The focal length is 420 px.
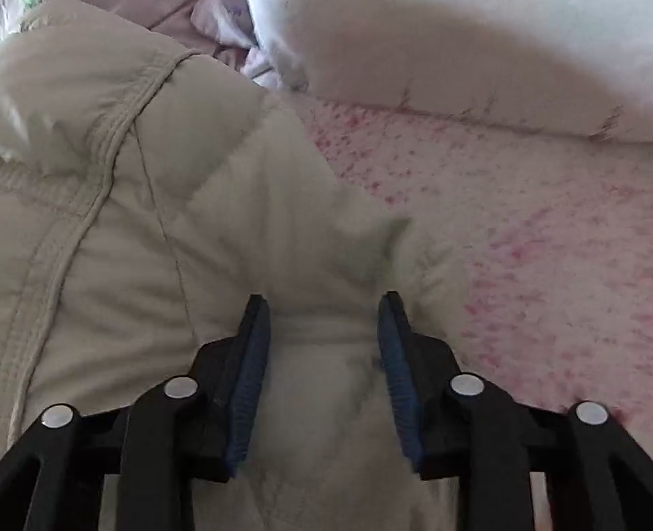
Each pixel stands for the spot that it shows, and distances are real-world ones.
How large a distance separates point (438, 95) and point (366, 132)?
0.048 m

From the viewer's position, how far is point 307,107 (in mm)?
248

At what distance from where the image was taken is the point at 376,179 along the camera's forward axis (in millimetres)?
220

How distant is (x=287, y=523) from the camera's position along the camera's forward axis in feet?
0.334

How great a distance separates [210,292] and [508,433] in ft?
0.287

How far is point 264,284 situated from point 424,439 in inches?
2.69

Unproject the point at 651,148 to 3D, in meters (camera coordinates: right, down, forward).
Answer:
(0.192, -0.060, 0.187)

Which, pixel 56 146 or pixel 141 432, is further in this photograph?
pixel 56 146

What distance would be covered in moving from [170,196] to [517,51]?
15.6 cm

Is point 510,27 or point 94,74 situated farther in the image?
point 510,27

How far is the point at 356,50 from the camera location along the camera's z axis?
198mm

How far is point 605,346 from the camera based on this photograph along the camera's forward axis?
0.162 m

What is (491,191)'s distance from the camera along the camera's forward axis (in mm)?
202

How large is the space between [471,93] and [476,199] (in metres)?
0.055

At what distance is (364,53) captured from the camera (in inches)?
7.76

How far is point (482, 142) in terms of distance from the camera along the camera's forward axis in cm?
21.2

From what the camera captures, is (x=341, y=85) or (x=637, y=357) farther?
(x=341, y=85)

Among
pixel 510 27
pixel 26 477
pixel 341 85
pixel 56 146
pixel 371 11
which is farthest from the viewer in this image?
pixel 341 85

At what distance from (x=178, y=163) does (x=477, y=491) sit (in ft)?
0.361

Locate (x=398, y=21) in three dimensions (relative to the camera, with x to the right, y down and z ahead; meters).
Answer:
(0.034, -0.112, 0.171)

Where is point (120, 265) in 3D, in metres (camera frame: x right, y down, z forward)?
(-0.058, 0.002, 0.110)

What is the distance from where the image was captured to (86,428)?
72 millimetres

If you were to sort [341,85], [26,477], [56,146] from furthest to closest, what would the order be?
[341,85], [56,146], [26,477]
